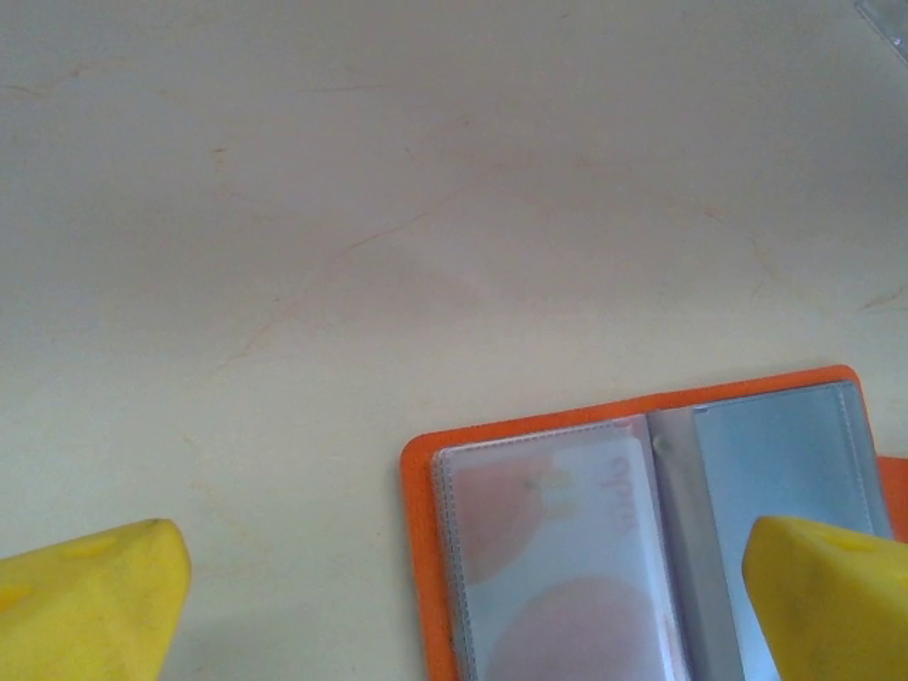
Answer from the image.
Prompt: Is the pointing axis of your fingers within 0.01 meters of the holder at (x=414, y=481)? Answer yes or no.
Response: No

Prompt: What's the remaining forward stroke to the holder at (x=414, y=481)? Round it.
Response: Roughly 0.05 meters

